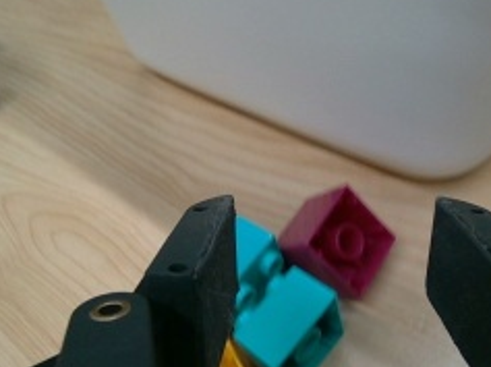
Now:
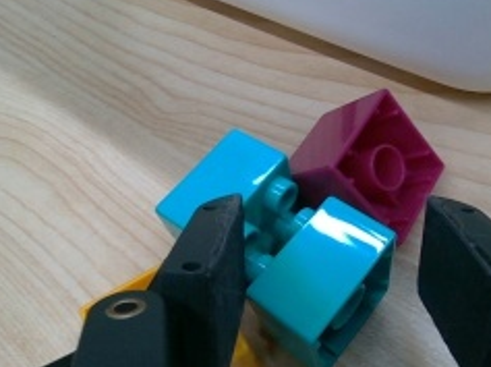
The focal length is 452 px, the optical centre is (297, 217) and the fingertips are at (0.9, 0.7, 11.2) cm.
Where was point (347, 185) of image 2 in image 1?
[317, 258]
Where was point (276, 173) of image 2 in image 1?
[268, 247]
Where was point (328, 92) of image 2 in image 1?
[314, 177]
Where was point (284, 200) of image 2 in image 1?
[273, 267]
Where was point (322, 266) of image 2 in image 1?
[289, 307]
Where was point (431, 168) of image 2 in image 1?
[386, 241]
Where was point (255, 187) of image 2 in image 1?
[253, 258]
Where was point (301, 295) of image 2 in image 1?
[270, 332]
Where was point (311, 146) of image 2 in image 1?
[293, 226]
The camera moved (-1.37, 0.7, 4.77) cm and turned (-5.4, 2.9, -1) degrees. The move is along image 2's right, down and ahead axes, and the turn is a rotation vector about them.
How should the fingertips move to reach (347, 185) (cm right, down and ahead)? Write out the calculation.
Match in image 1: (317, 258)
Lens distortion: small
With the camera's turn undone = (317, 258) rotated by (5.4, -2.9, 1) degrees = (294, 215)
Shift in x = 294 - 347 = -53 px
Pixels from centre = 294 - 297 = -3 px
Depth = (focal length * move right - pixels from centre * move ahead) / shift = (452 * (-1.37) - (-3) * 4.77) / (-53) = (-619.24 - (-14.31)) / (-53) = -604.93 / (-53) = 11.4 cm
Right of the camera = (x - centre x) * depth / focal length = (347 - 297) * 11.4 / 452 = 1.3 cm
Down from the camera = (y - centre y) * depth / focal length = (185 - 217) * 11.4 / 452 = -0.8 cm
Offset = (right, down, depth) - fingertips = (1.3, -0.8, 11.4) - (0.9, 0.7, 11.2) = (0.4, -1.5, 0.2) cm
Between the fingers? maybe
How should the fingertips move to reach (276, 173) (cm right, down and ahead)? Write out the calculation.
Match in image 1: (268, 247)
Lens distortion: small
With the camera's turn undone = (268, 247) rotated by (5.4, -2.9, 1) degrees = (245, 204)
Shift in x = 245 - 276 = -31 px
Pixels from centre = 245 - 297 = -52 px
Depth = (focal length * move right - pixels from centre * move ahead) / shift = (452 * (-1.37) - (-52) * 4.77) / (-31) = (-619.24 - (-248.04)) / (-31) = -371.2 / (-31) = 12.0 cm
Right of the camera = (x - centre x) * depth / focal length = (276 - 297) * 12.0 / 452 = -0.6 cm
Down from the camera = (y - centre y) * depth / focal length = (173 - 217) * 12.0 / 452 = -1.2 cm
Offset = (right, down, depth) - fingertips = (-0.6, -1.2, 12.0) - (0.9, 0.7, 11.2) = (-1.5, -1.9, 0.8) cm
Between the fingers? maybe
